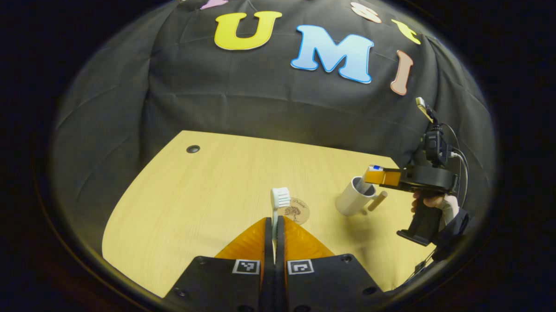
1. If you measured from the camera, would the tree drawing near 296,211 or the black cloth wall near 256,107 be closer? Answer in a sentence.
Of the tree drawing near 296,211 and the black cloth wall near 256,107, the shallower in depth is the tree drawing.
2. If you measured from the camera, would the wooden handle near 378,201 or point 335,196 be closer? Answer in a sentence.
Of the wooden handle near 378,201 and point 335,196, the shallower in depth is the wooden handle near 378,201.
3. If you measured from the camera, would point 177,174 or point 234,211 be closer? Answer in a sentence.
Of point 177,174 and point 234,211, the shallower in depth is point 234,211.
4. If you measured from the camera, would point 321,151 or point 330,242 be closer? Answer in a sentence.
Of point 321,151 and point 330,242, the shallower in depth is point 330,242.
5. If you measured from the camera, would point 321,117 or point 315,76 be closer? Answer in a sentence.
Of point 321,117 and point 315,76, the shallower in depth is point 315,76.
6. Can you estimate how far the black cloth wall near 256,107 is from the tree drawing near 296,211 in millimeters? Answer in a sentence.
The vector from the tree drawing near 296,211 to the black cloth wall near 256,107 has a length of 570 millimeters.
